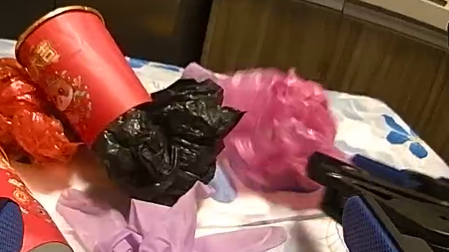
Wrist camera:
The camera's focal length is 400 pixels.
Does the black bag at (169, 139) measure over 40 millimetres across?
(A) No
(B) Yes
B
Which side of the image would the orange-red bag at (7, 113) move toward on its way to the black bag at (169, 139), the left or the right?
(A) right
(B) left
A
